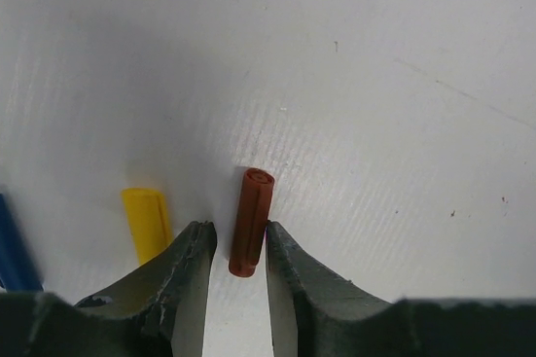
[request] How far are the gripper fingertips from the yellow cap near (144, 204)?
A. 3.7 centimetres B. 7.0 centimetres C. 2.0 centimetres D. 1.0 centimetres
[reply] A. 3.7 centimetres
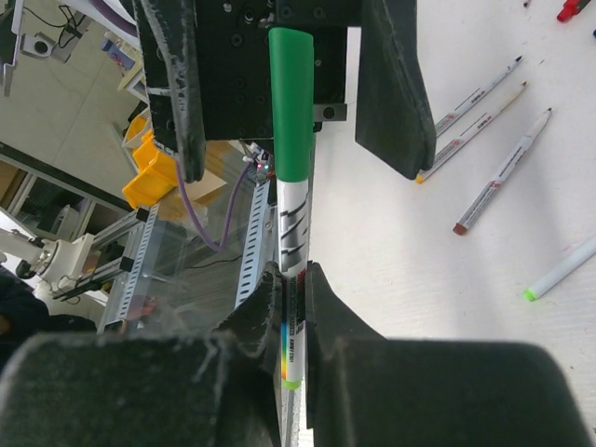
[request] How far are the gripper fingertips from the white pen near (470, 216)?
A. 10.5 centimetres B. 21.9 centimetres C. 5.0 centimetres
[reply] B. 21.9 centimetres
